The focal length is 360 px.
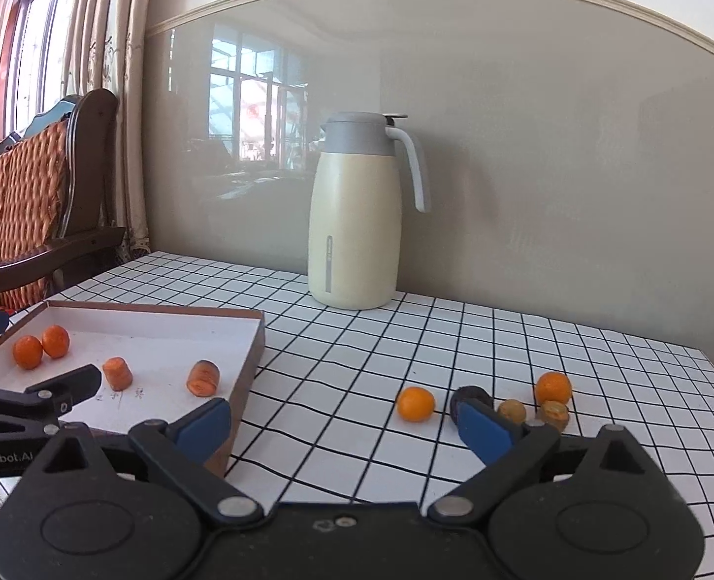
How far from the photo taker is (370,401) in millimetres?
338

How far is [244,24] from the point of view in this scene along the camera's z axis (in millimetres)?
562

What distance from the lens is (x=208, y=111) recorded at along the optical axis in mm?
648

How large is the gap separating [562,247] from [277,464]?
1.677 feet

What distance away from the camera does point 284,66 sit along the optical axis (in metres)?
0.57

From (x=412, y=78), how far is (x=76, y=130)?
0.69 metres

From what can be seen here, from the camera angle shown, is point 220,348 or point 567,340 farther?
point 567,340

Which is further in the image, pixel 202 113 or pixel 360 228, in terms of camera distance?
pixel 202 113

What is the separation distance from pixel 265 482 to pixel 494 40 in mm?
641

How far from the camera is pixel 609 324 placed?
52.0cm

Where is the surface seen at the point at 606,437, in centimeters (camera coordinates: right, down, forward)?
(6.5, 3.6, 7.3)

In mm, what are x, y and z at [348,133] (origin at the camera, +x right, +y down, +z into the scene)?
(-10, -204, 449)

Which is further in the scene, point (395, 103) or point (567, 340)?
point (395, 103)

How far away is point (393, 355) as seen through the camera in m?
0.41

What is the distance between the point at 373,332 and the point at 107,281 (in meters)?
0.51

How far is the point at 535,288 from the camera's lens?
552 millimetres

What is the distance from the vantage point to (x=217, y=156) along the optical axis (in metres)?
0.67

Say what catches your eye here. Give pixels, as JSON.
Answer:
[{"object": "tray", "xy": [252, 355]}]
